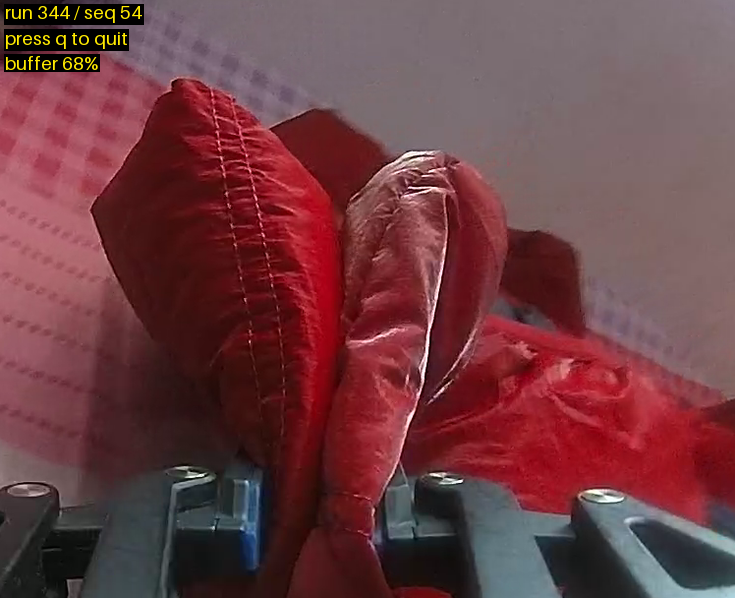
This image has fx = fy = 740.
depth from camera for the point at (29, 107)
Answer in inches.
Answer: 13.7 in or so.
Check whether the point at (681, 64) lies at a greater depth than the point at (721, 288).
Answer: no
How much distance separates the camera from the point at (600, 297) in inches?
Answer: Depth: 27.4 in.
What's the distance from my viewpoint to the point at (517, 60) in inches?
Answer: It's 22.3 in away.
